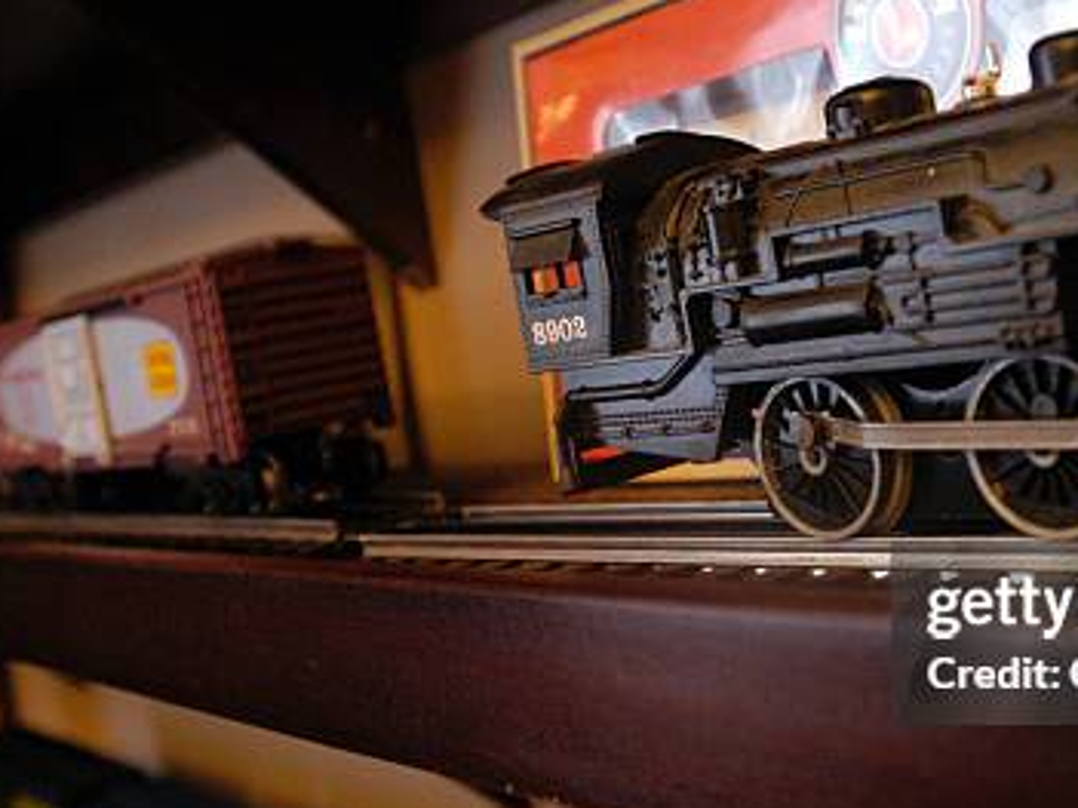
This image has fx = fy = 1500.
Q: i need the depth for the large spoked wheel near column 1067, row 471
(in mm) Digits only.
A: 276
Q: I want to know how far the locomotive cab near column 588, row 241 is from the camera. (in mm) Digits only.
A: 333
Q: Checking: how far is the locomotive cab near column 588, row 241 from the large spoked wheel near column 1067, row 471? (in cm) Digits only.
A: 12.0
